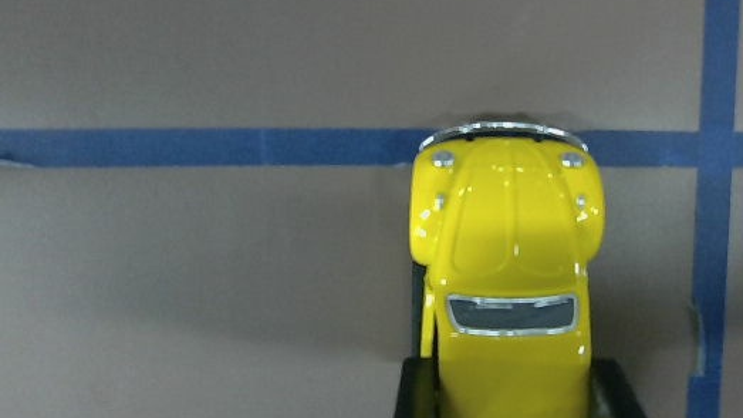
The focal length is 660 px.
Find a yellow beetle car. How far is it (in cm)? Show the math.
Pixel: (506, 196)
Endpoints: (422, 312), (588, 312)
Size in the image = 588 − 422 = 166 px
Actual size ≈ 3.9 cm
Distance from the camera = focal length × actual size ÷ size in the image = 660 × 3.9 ÷ 166 = 15.5 cm
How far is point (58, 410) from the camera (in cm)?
17.2
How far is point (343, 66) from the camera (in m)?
0.168
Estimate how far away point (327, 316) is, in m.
0.175
